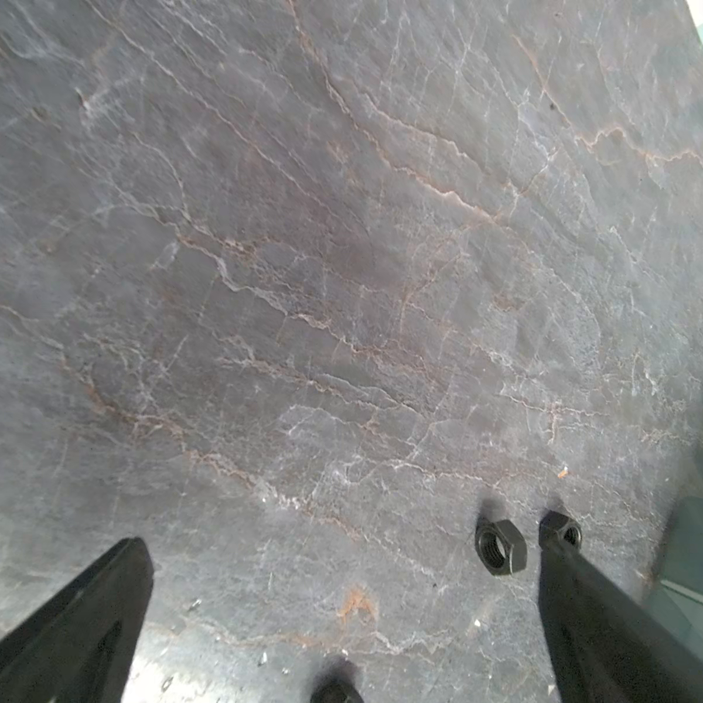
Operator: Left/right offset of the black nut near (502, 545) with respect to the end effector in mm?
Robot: right 81 mm
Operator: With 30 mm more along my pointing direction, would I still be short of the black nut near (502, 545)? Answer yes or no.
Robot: yes
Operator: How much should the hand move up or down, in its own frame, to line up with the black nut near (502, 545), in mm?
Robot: down 82 mm
